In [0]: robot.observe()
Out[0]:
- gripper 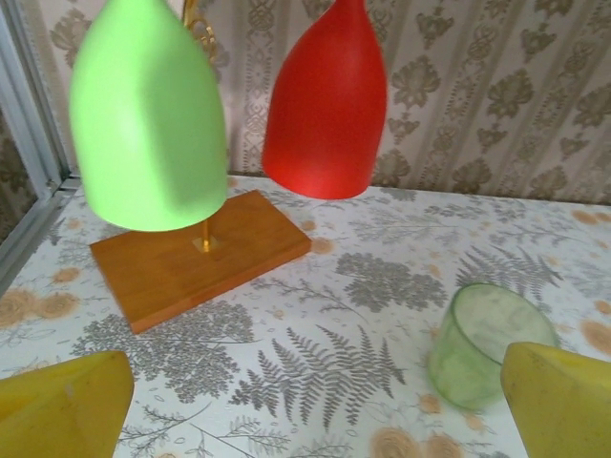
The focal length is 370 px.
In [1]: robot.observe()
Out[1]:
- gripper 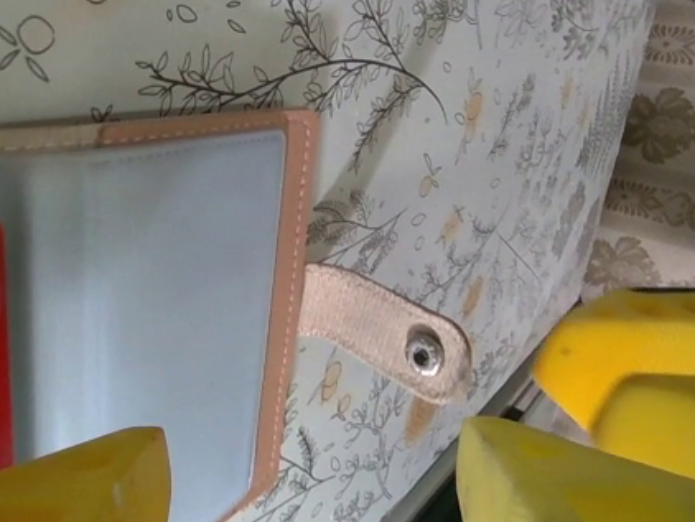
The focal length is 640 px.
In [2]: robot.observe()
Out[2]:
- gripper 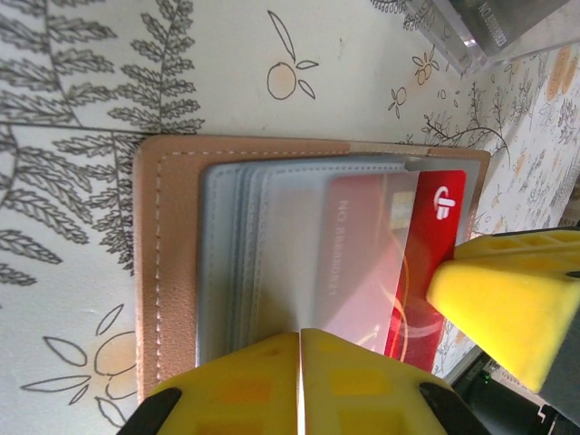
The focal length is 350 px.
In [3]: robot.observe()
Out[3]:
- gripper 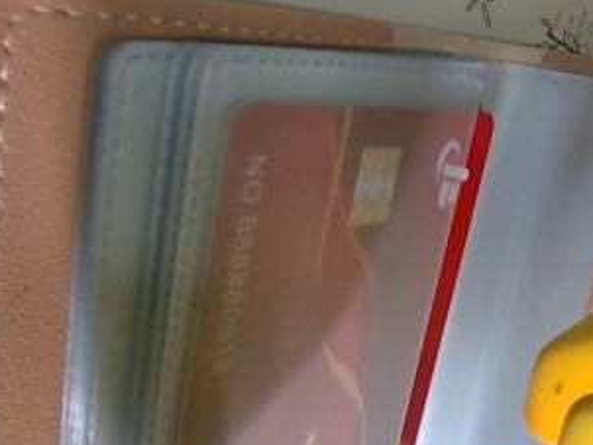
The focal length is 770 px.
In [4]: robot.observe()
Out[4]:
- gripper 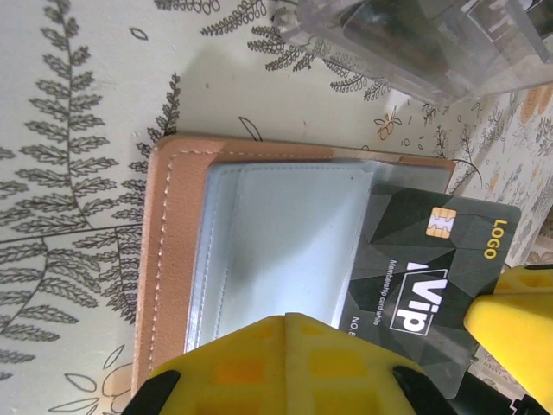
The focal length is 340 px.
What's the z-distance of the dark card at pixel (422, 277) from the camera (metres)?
approx. 0.128 metres
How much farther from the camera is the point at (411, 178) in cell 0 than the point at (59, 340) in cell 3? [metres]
0.519 metres
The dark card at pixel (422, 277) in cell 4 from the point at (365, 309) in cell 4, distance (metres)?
approx. 0.026 metres
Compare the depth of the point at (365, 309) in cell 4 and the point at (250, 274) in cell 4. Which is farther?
the point at (365, 309) in cell 4
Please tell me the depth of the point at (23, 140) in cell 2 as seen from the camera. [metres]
approx. 0.049 metres
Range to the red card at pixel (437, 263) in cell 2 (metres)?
approx. 0.120 metres
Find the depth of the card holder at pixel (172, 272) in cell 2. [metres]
approx. 0.069 metres
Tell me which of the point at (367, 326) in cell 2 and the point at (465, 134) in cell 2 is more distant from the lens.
the point at (465, 134) in cell 2
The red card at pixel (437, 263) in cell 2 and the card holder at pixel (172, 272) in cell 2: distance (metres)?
approx. 0.089 metres
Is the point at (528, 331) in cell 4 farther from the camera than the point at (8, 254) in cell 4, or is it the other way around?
the point at (528, 331) in cell 4
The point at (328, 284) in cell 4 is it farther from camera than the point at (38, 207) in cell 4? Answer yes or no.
yes
